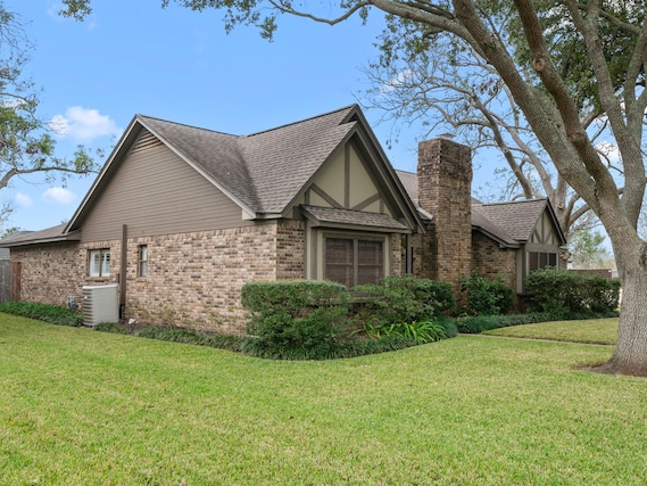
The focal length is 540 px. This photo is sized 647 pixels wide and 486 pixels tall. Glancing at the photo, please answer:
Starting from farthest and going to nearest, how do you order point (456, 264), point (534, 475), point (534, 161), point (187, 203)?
point (534, 161) → point (456, 264) → point (187, 203) → point (534, 475)

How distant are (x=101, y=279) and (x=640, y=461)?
15680 millimetres

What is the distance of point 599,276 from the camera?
18829mm

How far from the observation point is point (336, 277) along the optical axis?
12.7 meters

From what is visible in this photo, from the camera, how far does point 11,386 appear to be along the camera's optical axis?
23.8 ft

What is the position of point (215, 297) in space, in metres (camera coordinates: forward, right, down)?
(12.97, -2.58, 1.30)

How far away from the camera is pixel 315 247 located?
12.2 meters

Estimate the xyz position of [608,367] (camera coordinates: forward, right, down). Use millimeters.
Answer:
(8668, 4619, 2006)

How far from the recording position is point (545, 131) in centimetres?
849

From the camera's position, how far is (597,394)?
7.01m

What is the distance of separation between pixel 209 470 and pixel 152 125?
1217 centimetres

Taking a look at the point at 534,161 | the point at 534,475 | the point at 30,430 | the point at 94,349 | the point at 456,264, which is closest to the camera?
the point at 534,475

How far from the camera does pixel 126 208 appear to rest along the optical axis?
16.3 metres

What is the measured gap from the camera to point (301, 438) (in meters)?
5.08

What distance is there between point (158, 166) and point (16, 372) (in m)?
7.90

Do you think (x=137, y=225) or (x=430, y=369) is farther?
(x=137, y=225)

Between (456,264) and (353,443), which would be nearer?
(353,443)

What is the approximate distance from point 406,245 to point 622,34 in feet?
24.2

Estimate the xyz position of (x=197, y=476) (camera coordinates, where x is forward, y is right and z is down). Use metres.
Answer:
(4.21, -0.98, 1.81)

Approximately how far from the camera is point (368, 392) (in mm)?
7076

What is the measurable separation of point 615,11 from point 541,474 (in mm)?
11654

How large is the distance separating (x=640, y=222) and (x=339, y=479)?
59.2 metres

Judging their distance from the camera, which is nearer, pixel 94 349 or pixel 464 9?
pixel 464 9
